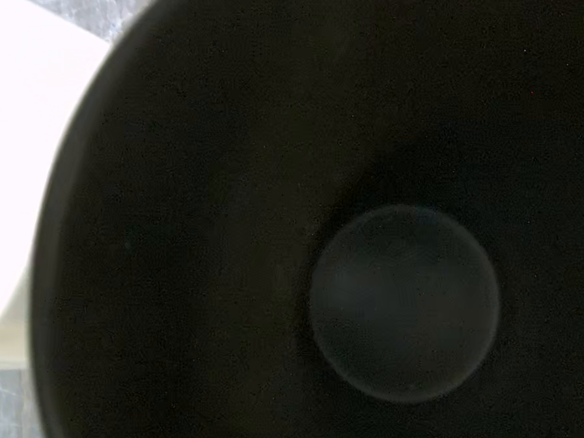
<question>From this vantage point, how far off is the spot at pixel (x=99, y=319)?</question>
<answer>Around 7.2 cm</answer>
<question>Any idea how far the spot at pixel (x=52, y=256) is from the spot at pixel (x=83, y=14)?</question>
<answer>Around 17.6 cm</answer>
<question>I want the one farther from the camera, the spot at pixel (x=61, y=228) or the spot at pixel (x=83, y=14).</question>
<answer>The spot at pixel (x=83, y=14)</answer>
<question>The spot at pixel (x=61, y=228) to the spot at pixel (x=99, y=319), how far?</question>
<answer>Around 1.6 cm</answer>
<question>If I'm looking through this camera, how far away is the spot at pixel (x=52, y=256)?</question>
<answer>Around 6.5 cm</answer>
